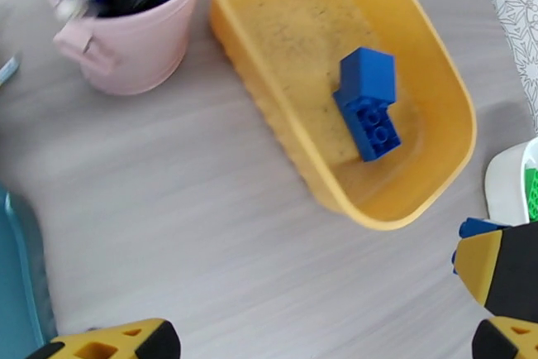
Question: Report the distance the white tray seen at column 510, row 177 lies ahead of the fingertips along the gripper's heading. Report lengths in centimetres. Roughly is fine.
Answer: ~23 cm

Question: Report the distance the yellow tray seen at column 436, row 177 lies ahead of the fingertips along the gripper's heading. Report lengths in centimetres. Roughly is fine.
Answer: ~18 cm

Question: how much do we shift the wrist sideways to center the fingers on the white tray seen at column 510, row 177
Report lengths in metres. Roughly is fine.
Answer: 0.21 m right

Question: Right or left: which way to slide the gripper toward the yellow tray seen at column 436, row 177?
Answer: right

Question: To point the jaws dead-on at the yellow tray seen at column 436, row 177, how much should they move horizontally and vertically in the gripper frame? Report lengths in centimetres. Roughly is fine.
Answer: 10 cm right, then 4 cm down

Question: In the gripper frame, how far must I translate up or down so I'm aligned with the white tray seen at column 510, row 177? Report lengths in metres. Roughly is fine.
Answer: 0.06 m down

